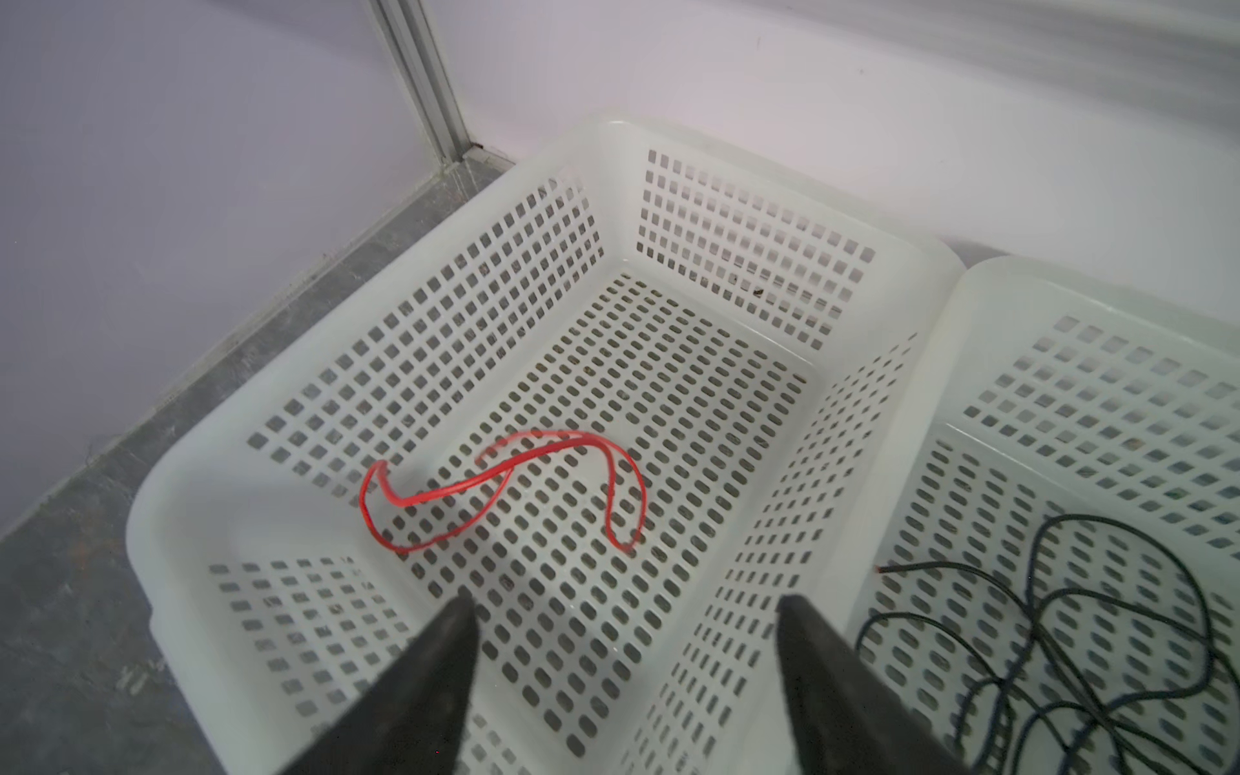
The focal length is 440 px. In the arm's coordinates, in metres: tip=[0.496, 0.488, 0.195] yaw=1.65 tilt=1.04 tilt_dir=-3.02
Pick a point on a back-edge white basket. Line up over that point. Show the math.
Back-edge white basket: at (656, 294)
Where the gripper would land: (643, 651)
Error right in the picture ≈ 0.017 m
Error up in the picture ≈ 0.235 m
Picture right, in the arm's axes = (cos(yaw), sin(yaw)) = (cos(1.65), sin(1.65)) = (-0.079, 0.997)
Picture up, in the arm's axes = (-sin(yaw), cos(yaw)) = (-0.997, -0.079)
Move = error right × picture right + error up × picture up = 0.017 × (-0.079, 0.997) + 0.235 × (-0.997, -0.079) = (-0.236, -0.002) m
Goal = tip + move = (0.496, 0.488) + (-0.236, -0.002) = (0.260, 0.486) m
Length of the move = √((-0.236)² + (-0.002)²) = 0.236 m
Lined up before moving (within 0.02 m)? 0.236 ≥ 0.02, so no
